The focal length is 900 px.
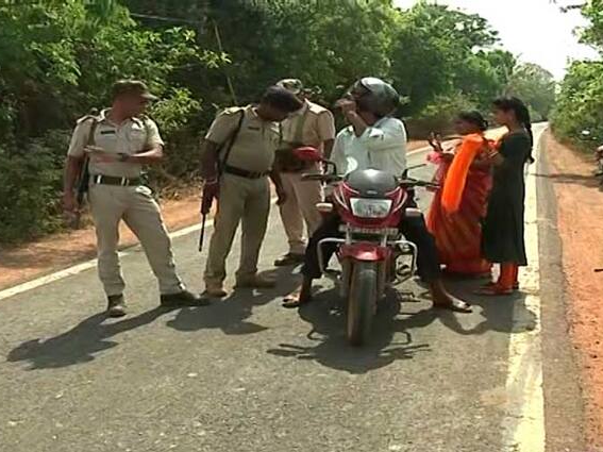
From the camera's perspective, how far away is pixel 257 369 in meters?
5.16

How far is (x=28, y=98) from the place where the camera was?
475 inches

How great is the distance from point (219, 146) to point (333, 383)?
2.45m

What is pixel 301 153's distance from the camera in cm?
663

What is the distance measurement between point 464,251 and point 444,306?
1075 mm

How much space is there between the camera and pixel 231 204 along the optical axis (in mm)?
6854

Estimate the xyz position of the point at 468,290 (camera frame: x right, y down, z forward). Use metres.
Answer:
(1.37, 0.53, 7.33)

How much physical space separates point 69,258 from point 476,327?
4.36 meters

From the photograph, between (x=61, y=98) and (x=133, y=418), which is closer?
(x=133, y=418)

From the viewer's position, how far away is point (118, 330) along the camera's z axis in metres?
5.98

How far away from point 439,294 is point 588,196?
37.6ft

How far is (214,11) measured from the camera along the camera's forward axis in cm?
2061

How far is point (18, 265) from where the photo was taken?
845cm

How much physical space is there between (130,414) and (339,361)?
4.72ft

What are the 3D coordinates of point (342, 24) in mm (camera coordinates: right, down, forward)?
(1325, -6417, 28673)

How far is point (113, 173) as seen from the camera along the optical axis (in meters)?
6.20

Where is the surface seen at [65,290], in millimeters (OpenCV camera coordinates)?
(-1871, 515, 7211)

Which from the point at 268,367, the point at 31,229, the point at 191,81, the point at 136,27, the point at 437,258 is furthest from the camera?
the point at 191,81

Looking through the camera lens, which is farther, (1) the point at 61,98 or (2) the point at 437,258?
(1) the point at 61,98

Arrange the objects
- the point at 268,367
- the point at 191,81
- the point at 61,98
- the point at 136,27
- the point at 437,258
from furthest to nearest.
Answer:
the point at 191,81
the point at 136,27
the point at 61,98
the point at 437,258
the point at 268,367

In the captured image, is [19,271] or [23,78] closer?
[19,271]

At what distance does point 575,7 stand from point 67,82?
44.3 ft

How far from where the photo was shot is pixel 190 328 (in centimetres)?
607
